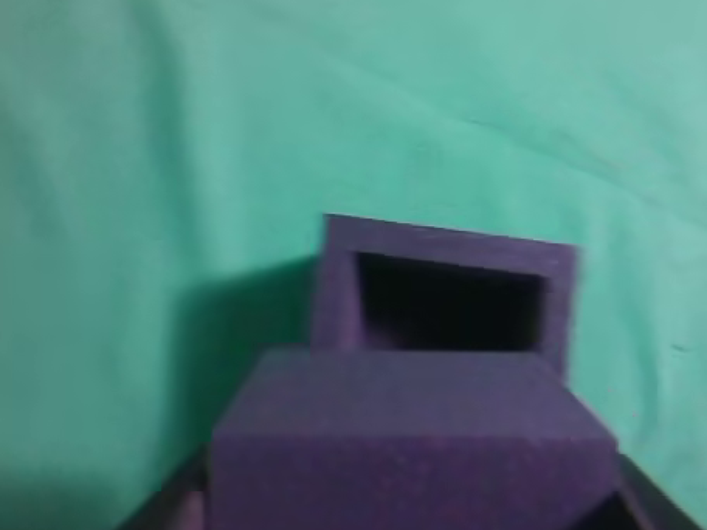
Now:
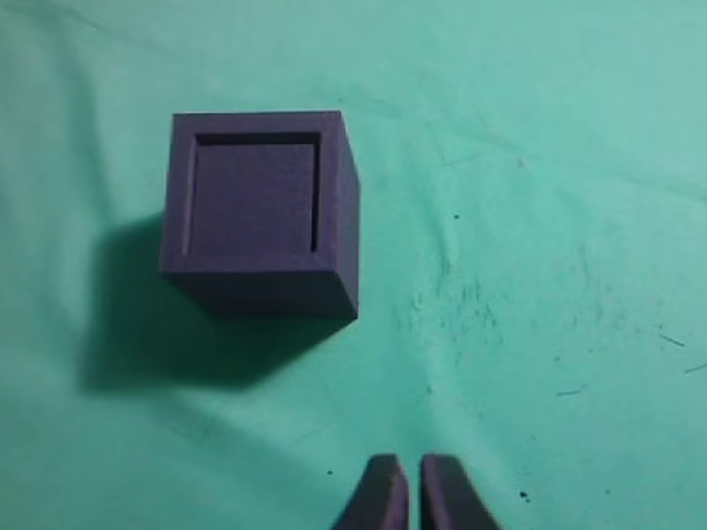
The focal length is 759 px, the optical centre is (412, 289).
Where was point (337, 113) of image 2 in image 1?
[569, 250]
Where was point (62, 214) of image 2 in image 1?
[134, 251]
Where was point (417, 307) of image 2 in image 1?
hidden
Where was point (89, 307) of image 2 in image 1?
[164, 393]
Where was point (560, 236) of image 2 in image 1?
out of view
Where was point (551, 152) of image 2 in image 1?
out of view
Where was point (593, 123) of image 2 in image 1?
out of view
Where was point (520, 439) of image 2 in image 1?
out of view
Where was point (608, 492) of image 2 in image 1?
out of view
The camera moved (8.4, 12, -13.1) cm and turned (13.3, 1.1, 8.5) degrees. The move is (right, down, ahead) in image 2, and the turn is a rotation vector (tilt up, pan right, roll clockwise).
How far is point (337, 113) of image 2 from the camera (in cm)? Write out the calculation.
In image 1: (569, 250)
Lens distortion: small
With the camera's turn undone = (569, 250) rotated by (-13.3, -1.1, -8.5) degrees = (561, 405)
Parallax in y = 405 - 113 = 292 px
Pixels from centre = 405 - 289 = 116 px
Depth = (focal length · move down - pixels from centre · move ahead) / parallax = (759 · 12 - 116 · (-13.1)) / 292 = (9108 - (-1519.6)) / 292 = 10627.6 / 292 = 36.4 cm
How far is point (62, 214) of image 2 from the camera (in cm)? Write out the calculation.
In image 1: (134, 251)
Lens distortion: small
With the camera's turn undone = (134, 251) rotated by (-13.3, -1.1, -8.5) degrees = (122, 473)
Parallax in y = 473 - 214 = 259 px
Pixels from centre = 473 - 289 = 184 px
Depth = (focal length · move down - pixels from centre · move ahead) / parallax = (759 · 12 - 184 · (-13.1)) / 259 = (9108 - (-2410.4)) / 259 = 11518.4 / 259 = 44.5 cm
